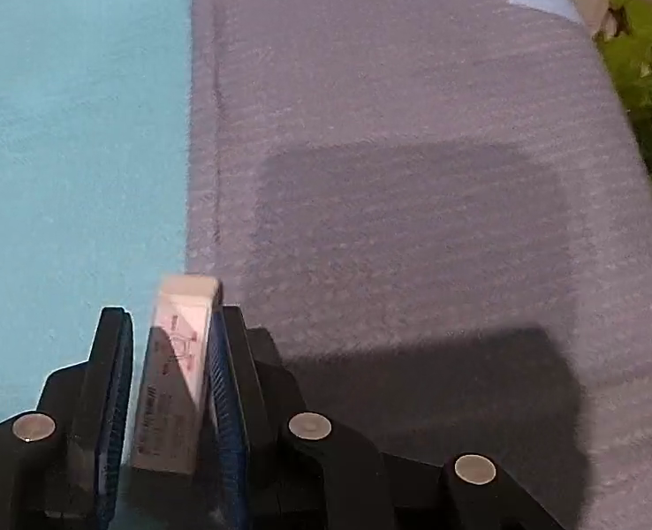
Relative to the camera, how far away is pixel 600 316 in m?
0.142

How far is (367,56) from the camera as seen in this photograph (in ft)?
0.582

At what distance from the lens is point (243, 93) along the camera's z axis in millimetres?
174

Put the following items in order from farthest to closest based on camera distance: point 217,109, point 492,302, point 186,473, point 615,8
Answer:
1. point 615,8
2. point 217,109
3. point 492,302
4. point 186,473

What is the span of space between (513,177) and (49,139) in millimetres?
157

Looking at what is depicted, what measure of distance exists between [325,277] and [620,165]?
4.11 inches

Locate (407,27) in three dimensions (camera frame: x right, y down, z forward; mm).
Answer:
(33, -82, 181)

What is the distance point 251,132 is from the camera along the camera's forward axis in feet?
0.551

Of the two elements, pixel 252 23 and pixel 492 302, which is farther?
pixel 252 23

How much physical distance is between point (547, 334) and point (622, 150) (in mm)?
69

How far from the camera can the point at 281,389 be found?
0.097 m

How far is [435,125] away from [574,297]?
0.068 metres

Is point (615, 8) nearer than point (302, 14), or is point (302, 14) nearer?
point (302, 14)

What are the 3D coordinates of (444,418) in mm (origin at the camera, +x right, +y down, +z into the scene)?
(32, 39, 134)

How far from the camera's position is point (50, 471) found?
2.75 inches

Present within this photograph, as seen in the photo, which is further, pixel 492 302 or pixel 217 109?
pixel 217 109

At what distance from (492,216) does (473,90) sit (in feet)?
0.149

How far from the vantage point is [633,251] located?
0.148 metres

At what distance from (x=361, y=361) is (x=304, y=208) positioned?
4.7 cm

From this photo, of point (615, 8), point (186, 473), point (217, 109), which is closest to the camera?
point (186, 473)

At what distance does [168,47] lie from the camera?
18.3 centimetres

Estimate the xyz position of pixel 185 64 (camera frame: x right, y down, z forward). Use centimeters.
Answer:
(-4.8, -7.1, 18.0)

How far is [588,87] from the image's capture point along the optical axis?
17.0cm
